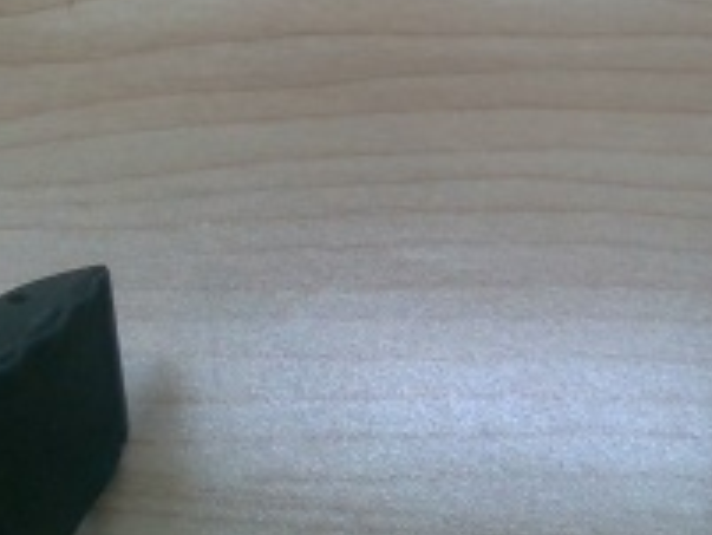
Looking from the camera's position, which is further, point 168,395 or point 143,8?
point 143,8

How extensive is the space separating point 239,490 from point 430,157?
0.057 meters

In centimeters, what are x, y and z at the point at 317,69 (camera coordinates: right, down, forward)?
(-0.6, -3.3, 12.9)

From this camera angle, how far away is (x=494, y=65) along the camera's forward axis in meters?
0.128

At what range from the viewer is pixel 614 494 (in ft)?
0.318

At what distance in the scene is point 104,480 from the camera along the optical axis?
9.5 centimetres

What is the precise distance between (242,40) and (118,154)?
29 millimetres

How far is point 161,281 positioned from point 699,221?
8.1cm

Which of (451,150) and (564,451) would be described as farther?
(451,150)

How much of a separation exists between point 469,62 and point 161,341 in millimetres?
67

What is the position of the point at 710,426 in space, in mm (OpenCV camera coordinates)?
(47, 21, 100)

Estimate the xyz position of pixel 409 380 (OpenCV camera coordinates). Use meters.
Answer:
(0.007, 0.015, 0.105)

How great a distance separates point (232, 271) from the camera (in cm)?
11.4

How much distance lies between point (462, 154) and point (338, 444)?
0.049 m

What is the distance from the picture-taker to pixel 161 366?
108 mm

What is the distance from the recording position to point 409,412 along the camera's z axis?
0.103 meters

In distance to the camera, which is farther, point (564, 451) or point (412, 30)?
point (412, 30)

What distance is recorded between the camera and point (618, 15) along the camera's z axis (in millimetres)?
131

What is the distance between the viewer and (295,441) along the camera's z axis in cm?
10.2

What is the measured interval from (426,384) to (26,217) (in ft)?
0.214

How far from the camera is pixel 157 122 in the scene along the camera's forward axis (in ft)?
0.413
